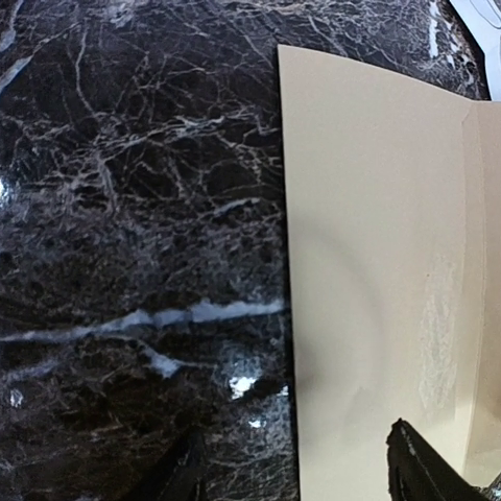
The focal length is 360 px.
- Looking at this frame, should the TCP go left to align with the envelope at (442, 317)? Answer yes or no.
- No
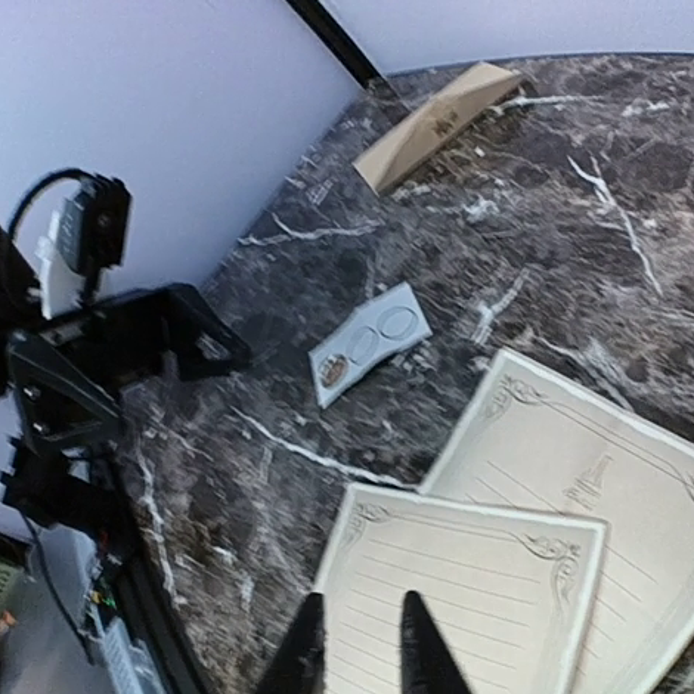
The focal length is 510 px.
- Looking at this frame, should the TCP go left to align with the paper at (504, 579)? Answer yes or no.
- No
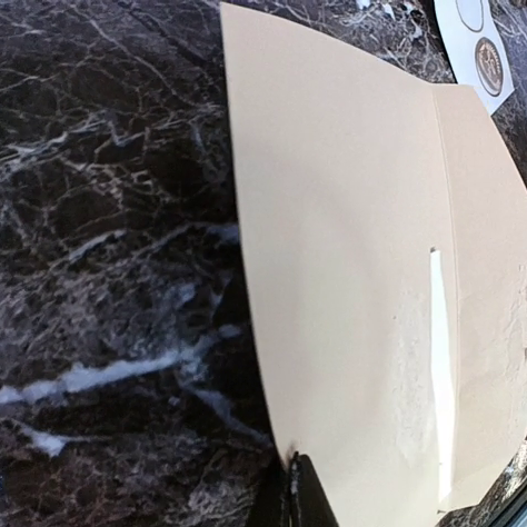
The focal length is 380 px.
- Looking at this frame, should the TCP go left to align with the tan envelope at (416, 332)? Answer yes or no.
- No
